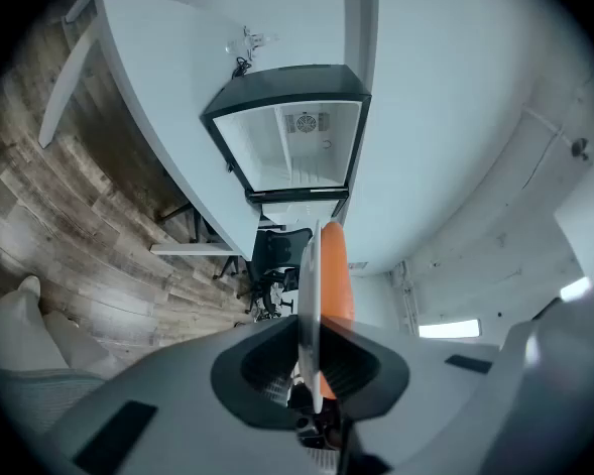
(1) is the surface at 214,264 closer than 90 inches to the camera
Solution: Yep.
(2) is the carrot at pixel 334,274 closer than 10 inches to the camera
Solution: Yep.
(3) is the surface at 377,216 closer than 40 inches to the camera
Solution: Nope.
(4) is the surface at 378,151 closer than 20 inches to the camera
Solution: Nope.
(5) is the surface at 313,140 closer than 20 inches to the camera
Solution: Nope.
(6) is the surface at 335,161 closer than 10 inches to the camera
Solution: Nope.
